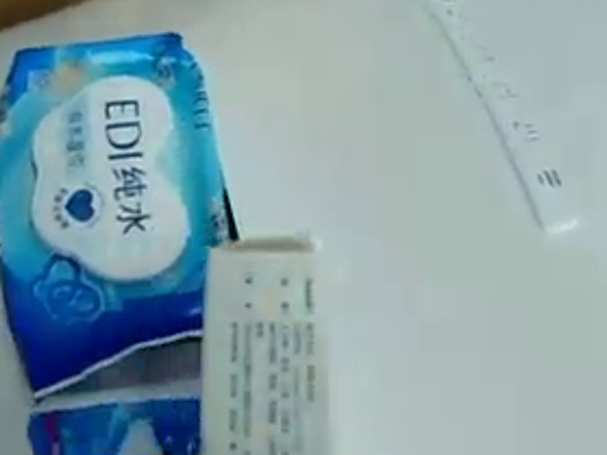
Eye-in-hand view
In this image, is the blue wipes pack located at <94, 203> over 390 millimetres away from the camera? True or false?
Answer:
False
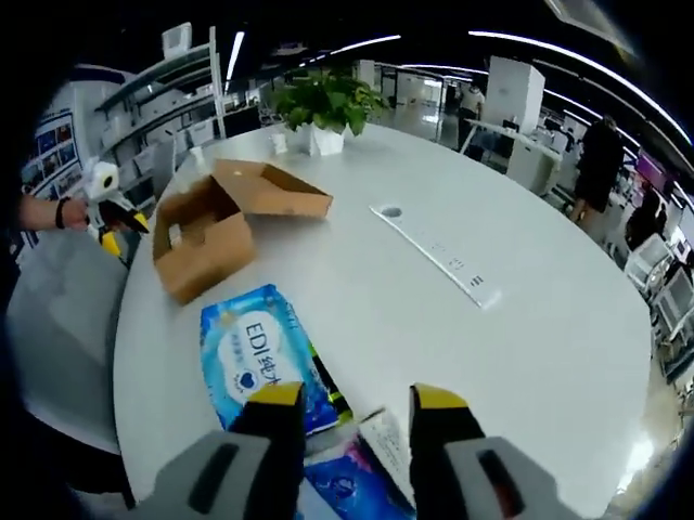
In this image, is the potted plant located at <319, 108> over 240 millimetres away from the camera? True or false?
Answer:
True
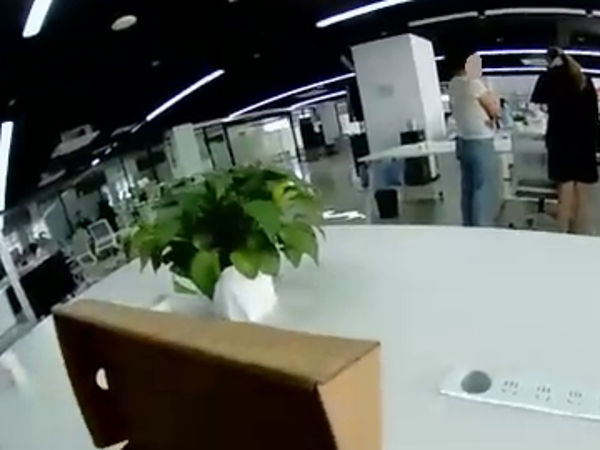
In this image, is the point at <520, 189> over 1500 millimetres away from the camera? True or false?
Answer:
True
